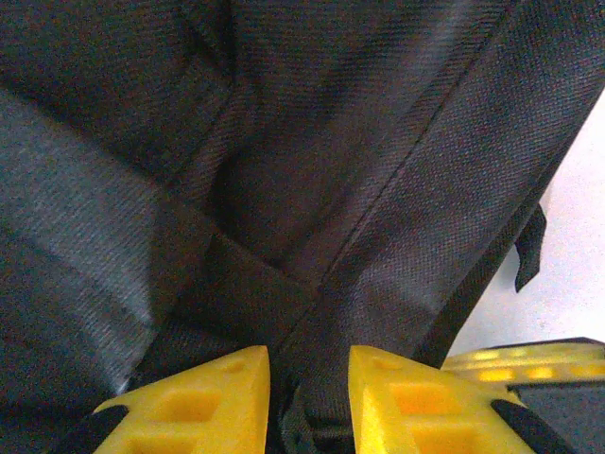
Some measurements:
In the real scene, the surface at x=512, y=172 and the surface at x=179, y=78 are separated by nine centimetres, point to point.
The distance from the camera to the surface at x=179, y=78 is seven centimetres.
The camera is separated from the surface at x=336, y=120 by nine centimetres.
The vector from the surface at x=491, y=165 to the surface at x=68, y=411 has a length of twelve centimetres.
